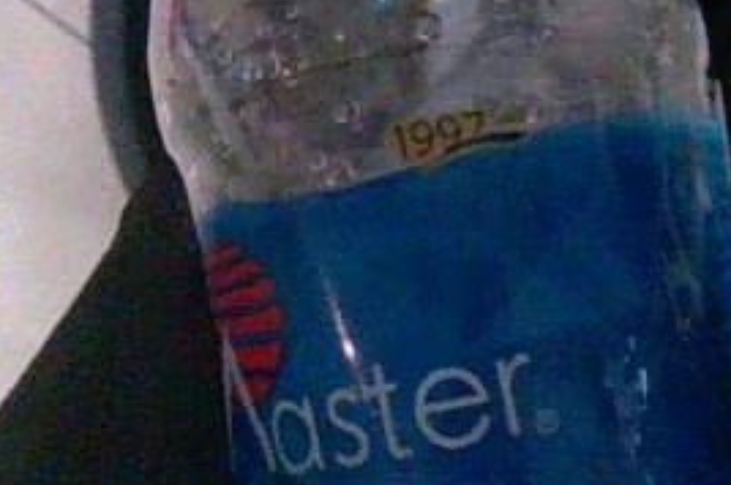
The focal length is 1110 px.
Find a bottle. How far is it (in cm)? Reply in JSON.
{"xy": [437, 110], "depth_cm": 7.2}
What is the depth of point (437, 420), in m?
0.068
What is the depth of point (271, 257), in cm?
7.2
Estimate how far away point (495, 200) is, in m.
0.069
